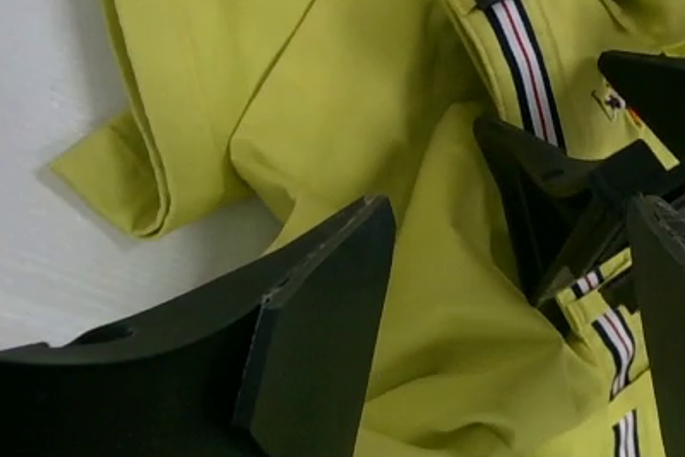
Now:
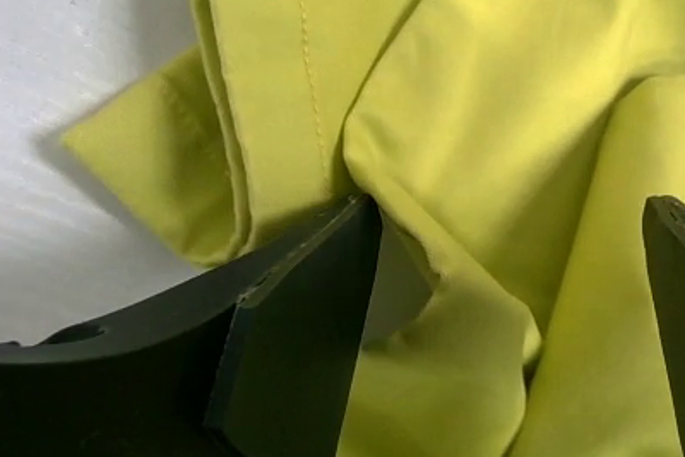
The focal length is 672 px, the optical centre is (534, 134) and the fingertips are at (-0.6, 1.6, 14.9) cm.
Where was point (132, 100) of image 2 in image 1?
[91, 142]
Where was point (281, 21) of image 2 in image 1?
[182, 85]
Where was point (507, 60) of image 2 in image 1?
[339, 101]
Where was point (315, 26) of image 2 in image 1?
[204, 86]
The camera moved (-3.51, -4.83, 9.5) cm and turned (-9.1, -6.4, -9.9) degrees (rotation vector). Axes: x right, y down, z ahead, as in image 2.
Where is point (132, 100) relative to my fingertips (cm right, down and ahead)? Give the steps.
In image 1: (91, 142)
Lens distortion: small
With the camera's turn undone = (91, 142) rotated by (9.1, 6.4, 9.9) degrees = (198, -29)
Disparity in y = -29 - 100 = -129 px
Pixels from centre = -29 - 134 = -163 px
Depth = (focal length * move down - pixels from centre * move ahead) / disparity = (672 * (-4.83) - (-163) * 9.5) / (-129) = (-3245.76 - (-1548.5)) / (-129) = -1697.26 / (-129) = 13.2 cm
Right of the camera = (x - centre x) * depth / focal length = (132 - 534) * 13.2 / 672 = -7.9 cm
Down from the camera = (y - centre y) * depth / focal length = (100 - 134) * 13.2 / 672 = -0.7 cm
Offset = (right, down, depth) - fingertips = (-7.9, -0.7, 13.2) - (-0.6, 1.6, 14.9) = (-7.3, -2.3, -1.7) cm
Is that point where the fingertips would close? no
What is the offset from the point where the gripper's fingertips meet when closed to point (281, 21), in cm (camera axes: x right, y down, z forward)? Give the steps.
In image 1: (182, 85)
Lens distortion: small
With the camera's turn undone = (182, 85) rotated by (9.1, 6.4, 9.9) degrees = (286, -72)
Disparity in y = -72 - 21 = -93 px
Pixels from centre = -72 - 134 = -206 px
Depth = (focal length * move down - pixels from centre * move ahead) / disparity = (672 * (-4.83) - (-206) * 9.5) / (-93) = (-3245.76 - (-1957)) / (-93) = -1288.76 / (-93) = 13.9 cm
Right of the camera = (x - centre x) * depth / focal length = (281 - 534) * 13.9 / 672 = -5.2 cm
Down from the camera = (y - centre y) * depth / focal length = (21 - 134) * 13.9 / 672 = -2.3 cm
Offset = (right, down, depth) - fingertips = (-5.2, -2.3, 13.9) - (-0.6, 1.6, 14.9) = (-4.6, -3.9, -1.0) cm
Is that point where the fingertips would close? no
